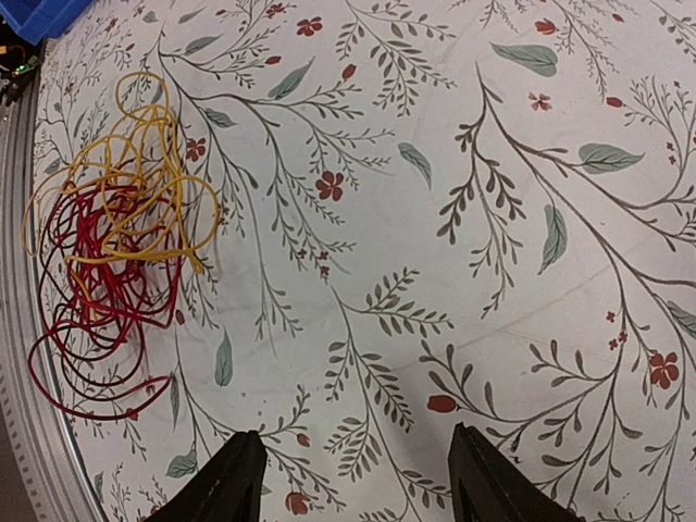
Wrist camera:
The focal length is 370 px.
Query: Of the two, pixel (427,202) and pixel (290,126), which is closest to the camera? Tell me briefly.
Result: For pixel (427,202) versus pixel (290,126), closer to the camera is pixel (427,202).
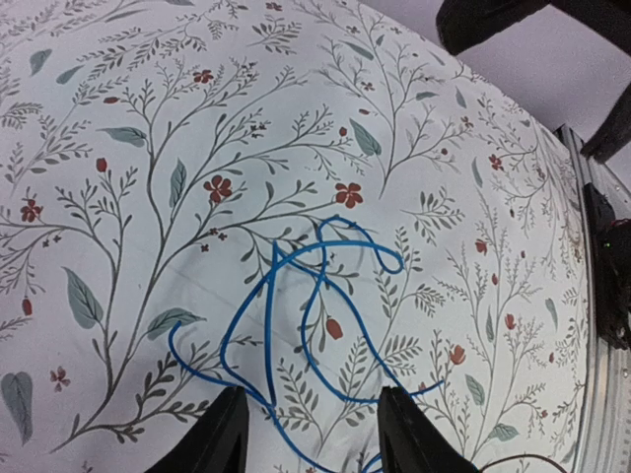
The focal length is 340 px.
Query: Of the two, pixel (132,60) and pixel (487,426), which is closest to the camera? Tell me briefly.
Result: For pixel (132,60) versus pixel (487,426), closer to the camera is pixel (487,426).
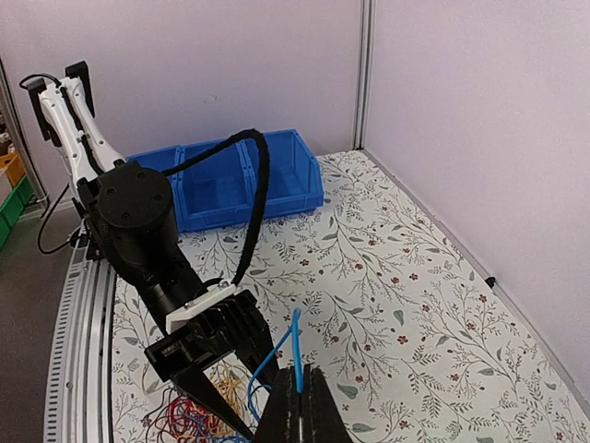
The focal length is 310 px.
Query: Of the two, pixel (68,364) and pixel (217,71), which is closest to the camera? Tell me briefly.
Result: For pixel (68,364) versus pixel (217,71), closer to the camera is pixel (68,364).
